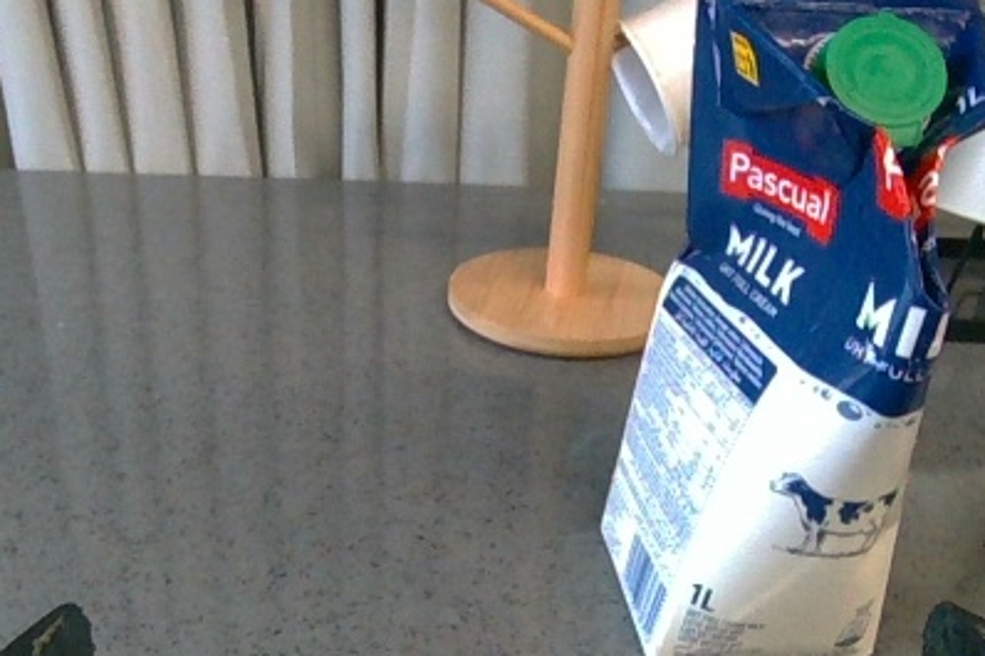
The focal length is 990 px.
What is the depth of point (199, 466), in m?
0.399
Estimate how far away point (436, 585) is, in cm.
33.9
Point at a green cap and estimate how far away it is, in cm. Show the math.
Position in the image: (884, 68)
Endpoints: (837, 35), (937, 108)
Apparent span = √((937 − 837)² + (108 − 35)²) = 124 px
Real span ≈ 2.9 cm
Distance from the camera = focal length × real span / apparent span = 990 × 2.9 / 124 = 23.2 cm
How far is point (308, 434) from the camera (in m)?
0.425
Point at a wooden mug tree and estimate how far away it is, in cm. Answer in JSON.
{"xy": [560, 298], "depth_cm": 53.0}
